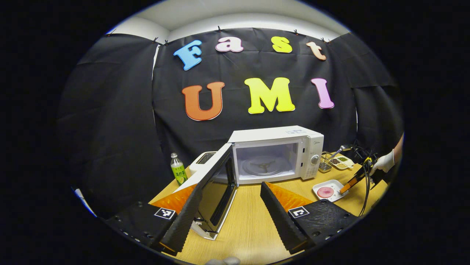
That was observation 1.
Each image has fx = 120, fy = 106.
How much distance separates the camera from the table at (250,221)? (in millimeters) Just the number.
273
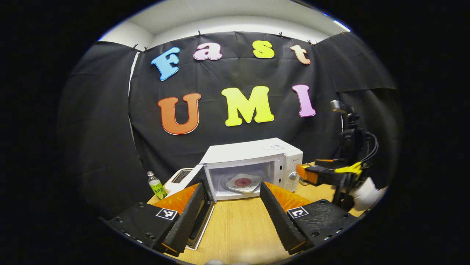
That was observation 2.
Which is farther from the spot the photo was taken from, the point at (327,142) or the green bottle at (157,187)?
point at (327,142)
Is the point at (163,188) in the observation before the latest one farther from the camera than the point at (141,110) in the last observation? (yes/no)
Yes.
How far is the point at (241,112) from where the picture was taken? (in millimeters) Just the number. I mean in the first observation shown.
759
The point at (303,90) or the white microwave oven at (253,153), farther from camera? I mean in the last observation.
point at (303,90)
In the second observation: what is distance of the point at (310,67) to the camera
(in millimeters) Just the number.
686
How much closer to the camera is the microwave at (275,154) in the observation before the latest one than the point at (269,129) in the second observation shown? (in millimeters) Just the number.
130
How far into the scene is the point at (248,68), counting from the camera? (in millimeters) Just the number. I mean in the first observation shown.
710
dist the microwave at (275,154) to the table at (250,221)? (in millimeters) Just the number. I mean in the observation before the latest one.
448
